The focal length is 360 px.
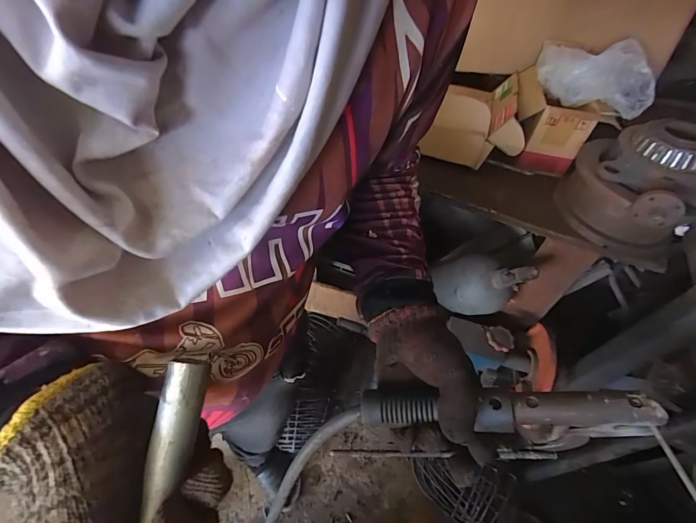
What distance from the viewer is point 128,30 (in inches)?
4.95

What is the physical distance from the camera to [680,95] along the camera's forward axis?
0.936 meters

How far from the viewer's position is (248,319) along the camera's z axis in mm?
259

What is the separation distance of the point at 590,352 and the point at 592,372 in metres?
0.057

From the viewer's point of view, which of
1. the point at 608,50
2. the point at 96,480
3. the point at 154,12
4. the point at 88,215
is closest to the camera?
the point at 154,12

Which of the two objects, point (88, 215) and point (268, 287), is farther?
point (268, 287)

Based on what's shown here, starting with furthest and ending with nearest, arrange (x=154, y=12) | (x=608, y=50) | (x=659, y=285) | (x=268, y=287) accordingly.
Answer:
(x=659, y=285)
(x=608, y=50)
(x=268, y=287)
(x=154, y=12)

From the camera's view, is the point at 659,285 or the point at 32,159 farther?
the point at 659,285

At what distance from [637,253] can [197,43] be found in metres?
0.866

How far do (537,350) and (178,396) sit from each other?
0.930 metres

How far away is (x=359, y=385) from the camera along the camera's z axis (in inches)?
48.79

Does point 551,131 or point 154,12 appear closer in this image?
point 154,12

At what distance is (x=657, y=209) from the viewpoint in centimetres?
54.2

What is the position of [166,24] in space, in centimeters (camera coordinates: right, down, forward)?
(-6.7, -8.7, 13.1)

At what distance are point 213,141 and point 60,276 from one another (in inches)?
3.57

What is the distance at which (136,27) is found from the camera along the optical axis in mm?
126

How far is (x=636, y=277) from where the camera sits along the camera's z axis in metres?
0.942

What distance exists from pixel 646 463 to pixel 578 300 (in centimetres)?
53.0

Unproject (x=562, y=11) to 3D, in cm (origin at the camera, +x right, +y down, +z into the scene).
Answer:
(44.3, -51.7, 73.6)

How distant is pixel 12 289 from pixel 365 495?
1132mm

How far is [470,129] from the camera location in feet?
2.410

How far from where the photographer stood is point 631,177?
1.931 feet

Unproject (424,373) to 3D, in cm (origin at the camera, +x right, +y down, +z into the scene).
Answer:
(6.6, 9.6, 30.7)
